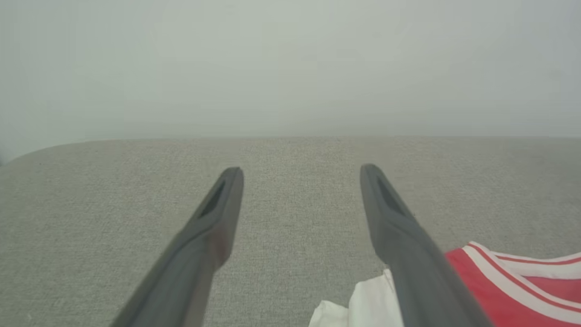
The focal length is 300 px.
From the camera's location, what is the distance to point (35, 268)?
0.854 feet

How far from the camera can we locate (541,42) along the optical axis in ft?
1.673

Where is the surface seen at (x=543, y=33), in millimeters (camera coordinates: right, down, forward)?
(476, -245, 500)

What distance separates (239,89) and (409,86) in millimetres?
331

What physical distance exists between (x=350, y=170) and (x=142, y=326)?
319mm

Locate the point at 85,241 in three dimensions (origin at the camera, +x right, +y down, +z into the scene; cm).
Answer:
(-18.6, 7.1, 28.1)

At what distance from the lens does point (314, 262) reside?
0.829ft

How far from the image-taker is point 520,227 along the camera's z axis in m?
0.275

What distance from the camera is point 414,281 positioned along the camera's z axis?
65mm

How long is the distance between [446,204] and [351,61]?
331 mm

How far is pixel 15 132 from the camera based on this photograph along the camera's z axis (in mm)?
626

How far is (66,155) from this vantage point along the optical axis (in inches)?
16.47

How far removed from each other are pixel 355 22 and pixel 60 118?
597 mm

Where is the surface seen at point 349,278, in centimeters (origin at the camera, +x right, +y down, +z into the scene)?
(4.7, 9.4, 23.9)

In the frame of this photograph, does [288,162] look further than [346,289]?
Yes

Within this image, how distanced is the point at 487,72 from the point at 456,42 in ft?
0.323

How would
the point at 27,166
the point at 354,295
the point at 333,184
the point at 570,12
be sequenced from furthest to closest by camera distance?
the point at 570,12 → the point at 27,166 → the point at 333,184 → the point at 354,295

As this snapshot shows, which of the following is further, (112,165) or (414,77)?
(414,77)

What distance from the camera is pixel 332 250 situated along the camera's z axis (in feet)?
0.856

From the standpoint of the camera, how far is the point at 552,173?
1.152ft

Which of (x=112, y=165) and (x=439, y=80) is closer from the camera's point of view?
(x=112, y=165)

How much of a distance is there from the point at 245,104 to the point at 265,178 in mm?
277

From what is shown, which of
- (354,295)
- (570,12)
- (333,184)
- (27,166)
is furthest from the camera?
(570,12)
